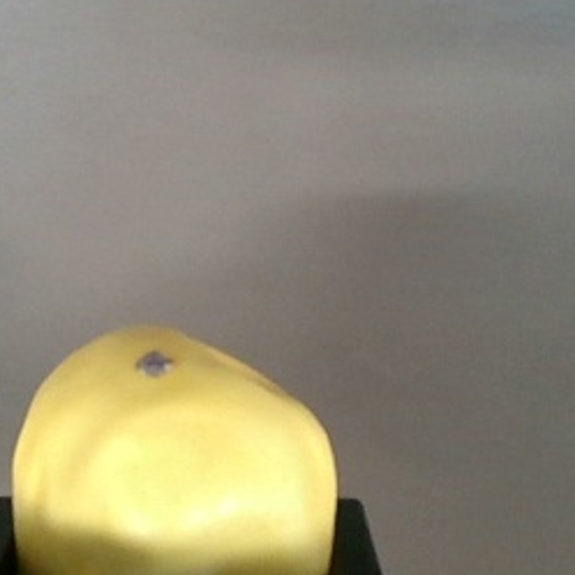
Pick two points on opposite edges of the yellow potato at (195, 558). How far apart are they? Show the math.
Actual span ≈ 4.8 cm
Edges: (21, 558), (329, 558)
Span in pixels = 329 − 21 = 308 px
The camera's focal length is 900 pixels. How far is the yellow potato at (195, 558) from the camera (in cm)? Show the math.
Distance = focal length × actual span ÷ span in pixels = 900 × 4.8 ÷ 308 = 14.0 cm
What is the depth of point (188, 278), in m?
0.275
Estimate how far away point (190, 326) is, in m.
0.280
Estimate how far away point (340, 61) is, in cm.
25.6
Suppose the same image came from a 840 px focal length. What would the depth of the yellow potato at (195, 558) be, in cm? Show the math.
Distance = focal length × actual span ÷ span in pixels = 840 × 4.8 ÷ 308 = 13.1 cm
